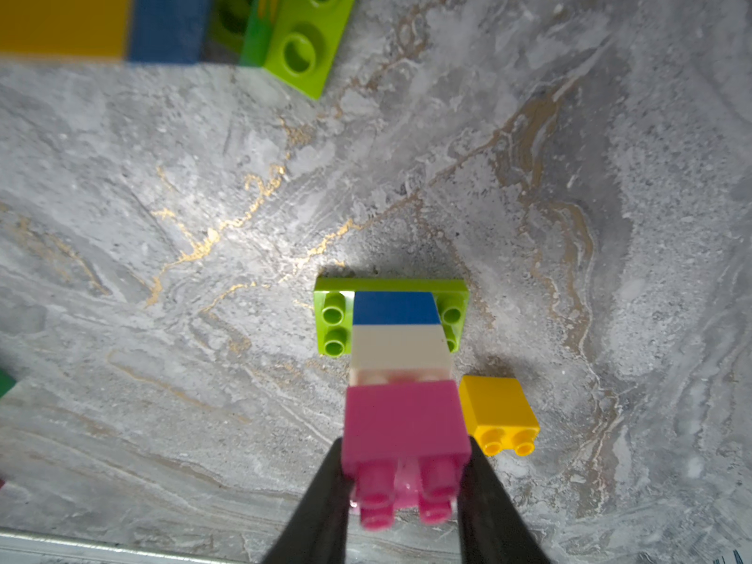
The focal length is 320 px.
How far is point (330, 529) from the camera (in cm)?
6.6
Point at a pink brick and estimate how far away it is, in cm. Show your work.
Position in the image: (407, 447)
Edge pixels: (341, 459), (470, 450)
Size in pixels = sqrt((470 - 341)**2 + (459 - 450)**2) = 129 px
Actual size ~ 3.1 cm
Distance from the camera = focal length * actual size / size in pixels = 320 * 3.1 / 129 = 7.7 cm
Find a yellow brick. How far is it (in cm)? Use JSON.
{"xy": [501, 421], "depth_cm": 14.1}
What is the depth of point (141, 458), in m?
0.161
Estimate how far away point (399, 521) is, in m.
0.225
